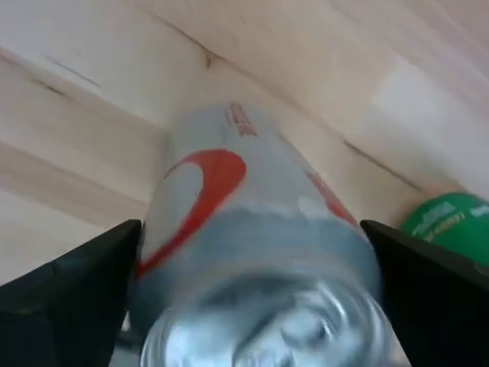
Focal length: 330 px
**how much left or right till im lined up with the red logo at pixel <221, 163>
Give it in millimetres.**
12 millimetres to the left

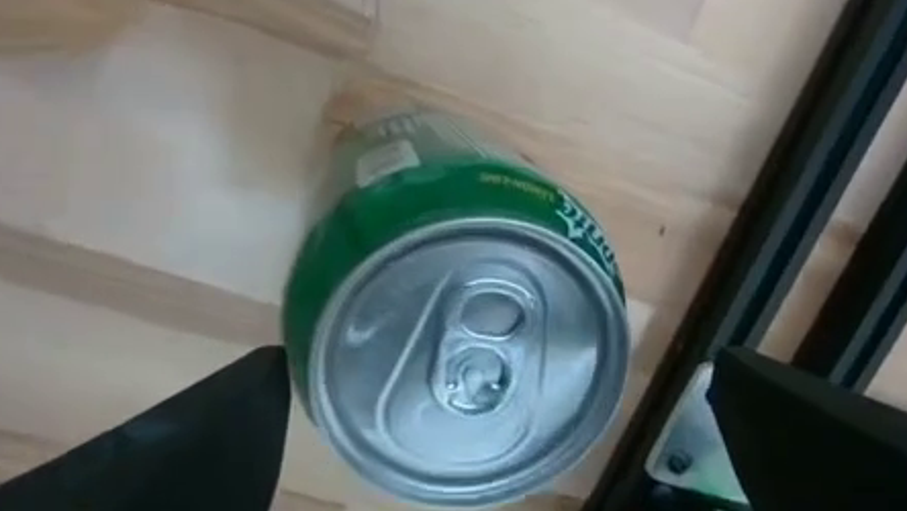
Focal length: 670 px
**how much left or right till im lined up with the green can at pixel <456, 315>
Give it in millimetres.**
11 millimetres to the left

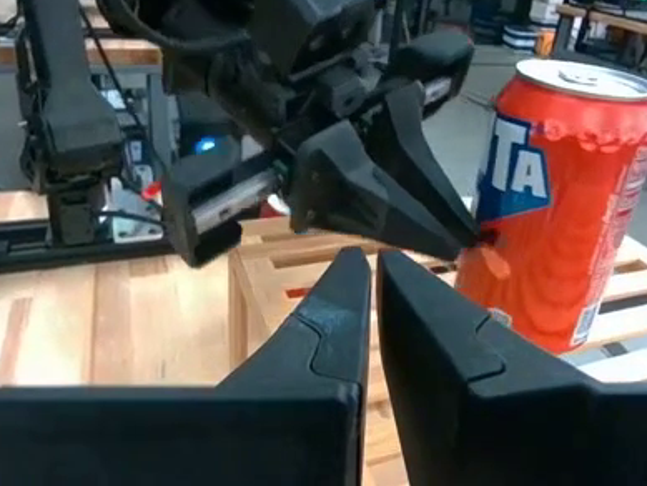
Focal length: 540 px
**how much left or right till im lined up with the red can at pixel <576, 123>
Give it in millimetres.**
82 millimetres to the right

